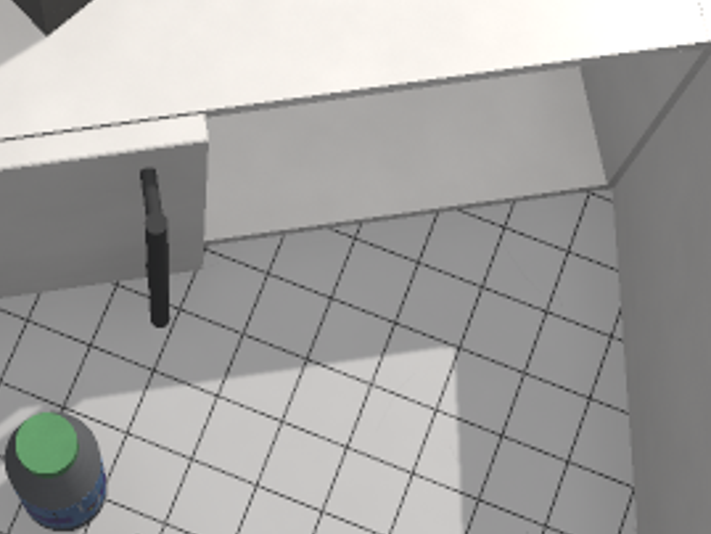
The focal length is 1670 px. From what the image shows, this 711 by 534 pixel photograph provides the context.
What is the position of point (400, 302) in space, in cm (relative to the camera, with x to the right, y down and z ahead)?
(2.6, 2.1, 97.4)

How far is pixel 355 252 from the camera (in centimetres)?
98.0

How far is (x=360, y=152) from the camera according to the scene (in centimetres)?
98.9

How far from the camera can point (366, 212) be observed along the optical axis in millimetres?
978

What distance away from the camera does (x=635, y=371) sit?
0.951 m

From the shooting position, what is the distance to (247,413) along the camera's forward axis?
3.100ft

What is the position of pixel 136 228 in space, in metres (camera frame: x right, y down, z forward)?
(-0.115, -0.020, 0.873)

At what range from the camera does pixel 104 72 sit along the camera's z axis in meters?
0.778

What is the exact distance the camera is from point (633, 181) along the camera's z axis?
960 millimetres

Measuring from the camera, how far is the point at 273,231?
969mm
